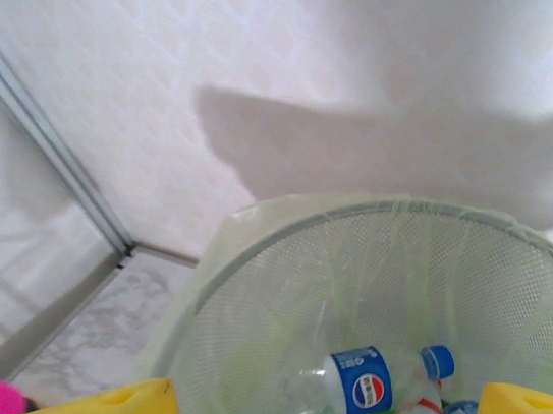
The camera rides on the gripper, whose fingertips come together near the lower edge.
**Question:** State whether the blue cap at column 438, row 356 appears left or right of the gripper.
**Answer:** Right for the blue cap at column 438, row 356.

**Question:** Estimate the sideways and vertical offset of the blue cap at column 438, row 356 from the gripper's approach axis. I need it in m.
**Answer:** Go 0.102 m right and 0.175 m down.

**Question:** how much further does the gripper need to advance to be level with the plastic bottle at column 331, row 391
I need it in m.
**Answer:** It's 0.187 m.

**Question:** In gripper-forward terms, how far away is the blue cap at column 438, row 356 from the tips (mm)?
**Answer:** The blue cap at column 438, row 356 is 227 mm ahead.

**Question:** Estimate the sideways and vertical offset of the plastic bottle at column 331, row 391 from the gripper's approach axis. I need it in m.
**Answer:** You'd move 0.002 m right and 0.180 m down.

